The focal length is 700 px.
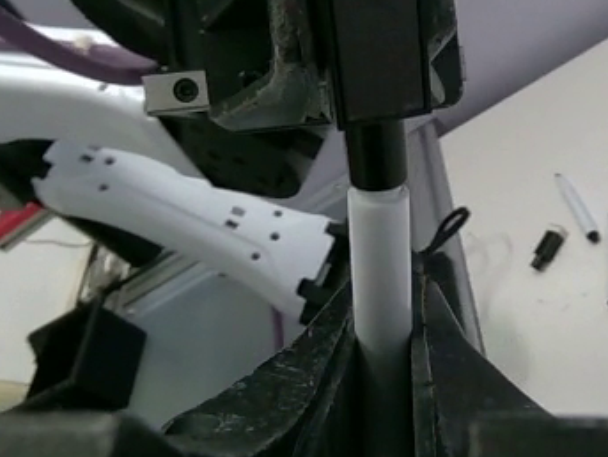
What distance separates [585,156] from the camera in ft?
1.899

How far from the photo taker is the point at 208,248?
0.477 meters

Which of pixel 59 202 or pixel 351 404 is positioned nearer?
pixel 351 404

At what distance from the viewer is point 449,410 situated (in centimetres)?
8.0

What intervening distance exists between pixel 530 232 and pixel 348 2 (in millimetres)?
523

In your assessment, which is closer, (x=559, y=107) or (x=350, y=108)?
(x=350, y=108)

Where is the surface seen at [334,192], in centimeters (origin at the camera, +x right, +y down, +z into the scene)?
(3.6, -4.2, 80.7)

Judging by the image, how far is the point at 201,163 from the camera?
0.324 meters

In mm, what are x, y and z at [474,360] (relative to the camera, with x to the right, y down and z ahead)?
(24, 19, 97)

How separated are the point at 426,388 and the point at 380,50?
0.044 m

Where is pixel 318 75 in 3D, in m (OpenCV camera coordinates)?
(0.002, -0.021, 0.094)

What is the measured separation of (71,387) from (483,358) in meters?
0.759

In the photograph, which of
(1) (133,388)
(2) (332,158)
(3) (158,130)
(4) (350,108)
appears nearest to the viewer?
(4) (350,108)

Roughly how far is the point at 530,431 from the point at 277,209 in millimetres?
451

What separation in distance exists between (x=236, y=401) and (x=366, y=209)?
0.109 ft

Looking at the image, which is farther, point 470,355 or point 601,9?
point 601,9

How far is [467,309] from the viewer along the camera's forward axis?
571mm

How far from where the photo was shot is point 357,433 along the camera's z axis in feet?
0.386

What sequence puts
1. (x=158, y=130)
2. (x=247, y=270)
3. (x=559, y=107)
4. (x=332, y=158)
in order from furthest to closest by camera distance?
(x=332, y=158) > (x=559, y=107) > (x=247, y=270) > (x=158, y=130)

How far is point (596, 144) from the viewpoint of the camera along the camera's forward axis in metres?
0.579

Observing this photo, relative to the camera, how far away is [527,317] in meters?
0.528

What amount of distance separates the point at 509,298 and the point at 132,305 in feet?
1.915

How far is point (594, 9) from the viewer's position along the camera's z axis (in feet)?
2.135
